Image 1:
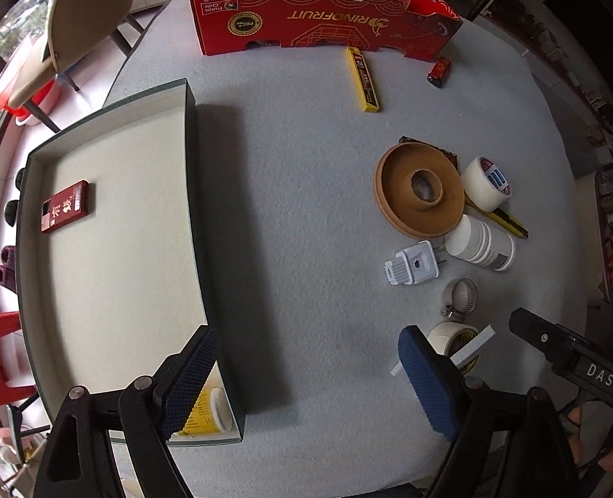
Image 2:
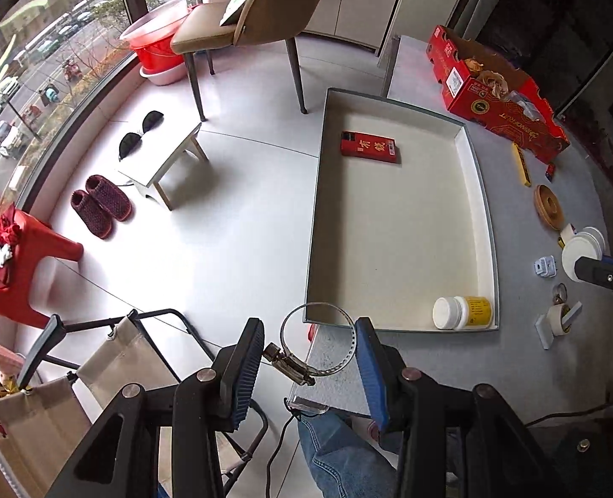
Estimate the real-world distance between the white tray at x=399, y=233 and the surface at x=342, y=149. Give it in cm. around 11.5 cm
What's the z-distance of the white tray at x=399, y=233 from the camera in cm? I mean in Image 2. around 26.4 cm
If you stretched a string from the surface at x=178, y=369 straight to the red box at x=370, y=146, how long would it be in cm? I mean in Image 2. around 77.9 cm
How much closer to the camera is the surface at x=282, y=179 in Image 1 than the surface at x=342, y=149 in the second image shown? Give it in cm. 7.8 cm
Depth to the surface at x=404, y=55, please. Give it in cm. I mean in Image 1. around 24.8 cm
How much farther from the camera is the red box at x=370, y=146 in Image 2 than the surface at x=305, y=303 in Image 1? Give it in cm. 9.0 cm
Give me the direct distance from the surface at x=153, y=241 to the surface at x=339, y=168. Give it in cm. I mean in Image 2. around 75.4 cm
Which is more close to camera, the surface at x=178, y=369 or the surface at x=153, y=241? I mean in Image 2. the surface at x=178, y=369
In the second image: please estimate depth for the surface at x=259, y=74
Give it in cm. around 109.2 cm
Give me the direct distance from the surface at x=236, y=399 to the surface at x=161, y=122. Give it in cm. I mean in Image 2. around 95.0 cm
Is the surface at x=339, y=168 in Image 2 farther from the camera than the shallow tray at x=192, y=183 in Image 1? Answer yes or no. yes
